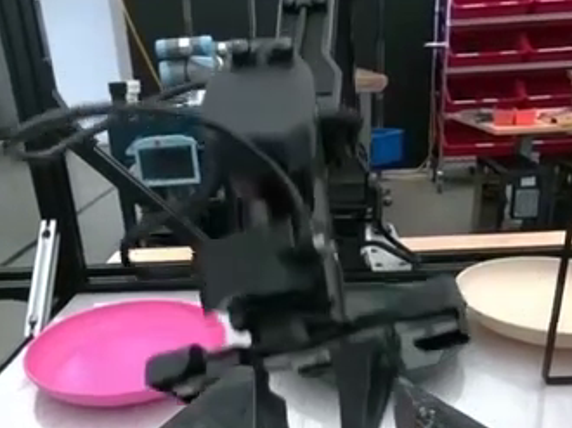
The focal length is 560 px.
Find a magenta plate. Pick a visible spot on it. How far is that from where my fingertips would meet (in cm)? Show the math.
Where the fingertips would meet: at (316, 385), depth ~ 10.9 cm
Magenta plate: at (89, 354), depth ~ 55.2 cm
Forward = object depth - fingertip depth = 55.2 - 10.9 = 44.3 cm
Right of the fingertips ~ -18.1 cm
Down from the fingertips ~ 4.5 cm
Total distance = sqrt(forward**2 + right**2 + down**2) = sqrt(44.3**2 + (-18.1)**2 + 4.5**2) = 48.1 cm
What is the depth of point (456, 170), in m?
3.614
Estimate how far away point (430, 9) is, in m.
3.371
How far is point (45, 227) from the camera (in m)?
0.665
